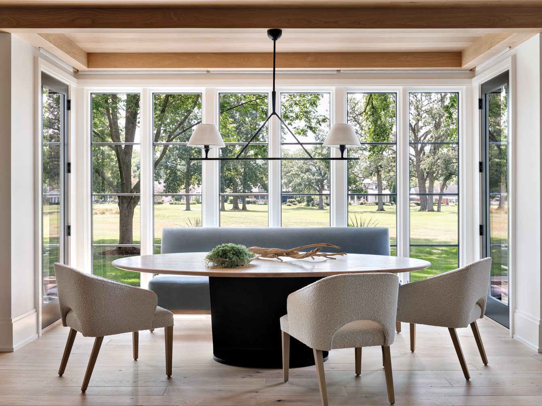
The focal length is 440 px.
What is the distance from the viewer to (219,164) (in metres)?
4.39

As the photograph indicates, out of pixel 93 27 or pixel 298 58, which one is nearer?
pixel 93 27

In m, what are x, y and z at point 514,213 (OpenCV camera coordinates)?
(1.93, 0.08, 3.47)

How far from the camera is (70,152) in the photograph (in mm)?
4175

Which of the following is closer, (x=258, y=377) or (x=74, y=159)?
(x=258, y=377)

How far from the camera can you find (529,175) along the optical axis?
129 inches

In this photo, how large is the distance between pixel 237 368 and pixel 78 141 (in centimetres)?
277

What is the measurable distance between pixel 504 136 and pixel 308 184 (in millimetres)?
1789

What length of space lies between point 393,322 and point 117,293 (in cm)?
149

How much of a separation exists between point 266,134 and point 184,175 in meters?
0.92

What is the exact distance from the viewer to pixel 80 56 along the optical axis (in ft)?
13.2

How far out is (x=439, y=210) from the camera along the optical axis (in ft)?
14.3

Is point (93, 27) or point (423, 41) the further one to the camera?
point (423, 41)

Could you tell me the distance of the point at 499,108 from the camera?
3778 millimetres

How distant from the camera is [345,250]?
405cm

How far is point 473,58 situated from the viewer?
3.89m

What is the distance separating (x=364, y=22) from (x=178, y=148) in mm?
2187

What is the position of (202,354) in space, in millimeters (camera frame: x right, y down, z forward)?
(-478, 1058, 3074)

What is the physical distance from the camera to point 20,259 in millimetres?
3298

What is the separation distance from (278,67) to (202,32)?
0.87 metres

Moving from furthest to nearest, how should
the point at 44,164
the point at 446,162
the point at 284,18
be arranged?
the point at 446,162
the point at 44,164
the point at 284,18

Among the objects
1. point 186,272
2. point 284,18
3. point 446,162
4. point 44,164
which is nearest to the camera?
point 186,272

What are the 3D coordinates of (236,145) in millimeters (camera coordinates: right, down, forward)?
(-344, -568, 4343)
